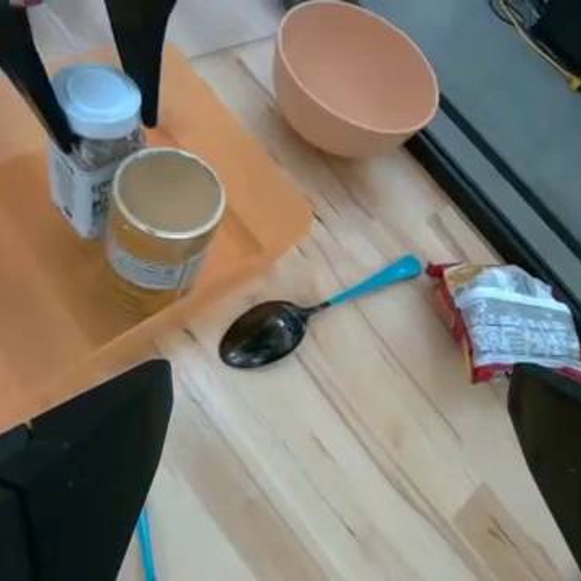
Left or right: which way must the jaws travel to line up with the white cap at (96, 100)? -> left
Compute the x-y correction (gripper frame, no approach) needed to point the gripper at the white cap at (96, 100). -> left by 11.2 centimeters, up by 5.3 centimeters
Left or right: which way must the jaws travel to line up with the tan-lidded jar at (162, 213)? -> left
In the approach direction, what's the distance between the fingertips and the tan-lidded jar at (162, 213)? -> 17.1 centimeters
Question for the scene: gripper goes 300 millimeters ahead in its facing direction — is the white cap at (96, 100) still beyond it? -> nope
